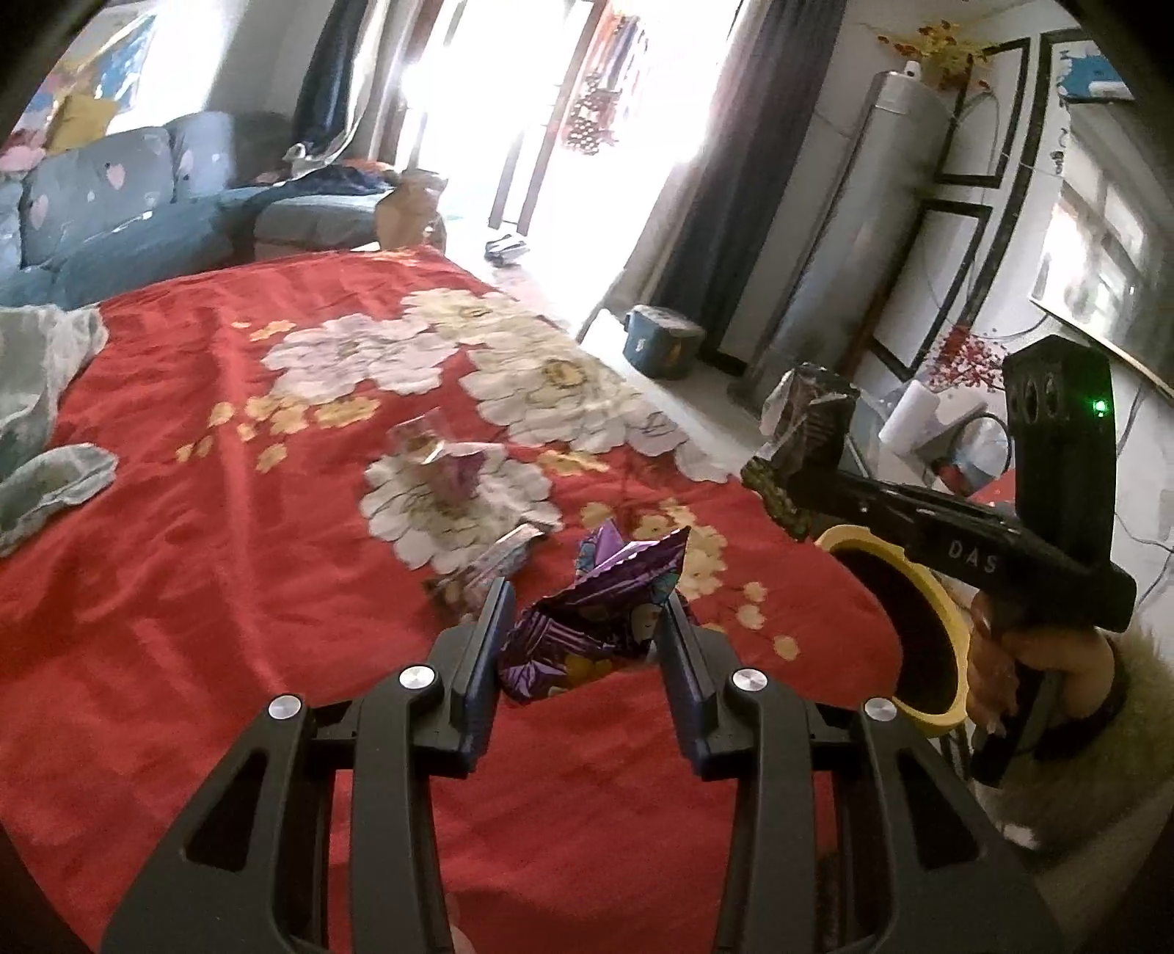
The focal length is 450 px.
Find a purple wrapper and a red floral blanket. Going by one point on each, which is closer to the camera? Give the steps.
Purple wrapper: at (593, 627), depth: about 10.4 cm
Red floral blanket: at (258, 551), depth: about 17.7 cm
Depths: 10.4 < 17.7
Closer: purple wrapper
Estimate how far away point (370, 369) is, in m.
0.315
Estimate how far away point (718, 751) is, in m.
0.061
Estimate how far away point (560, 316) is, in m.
0.982
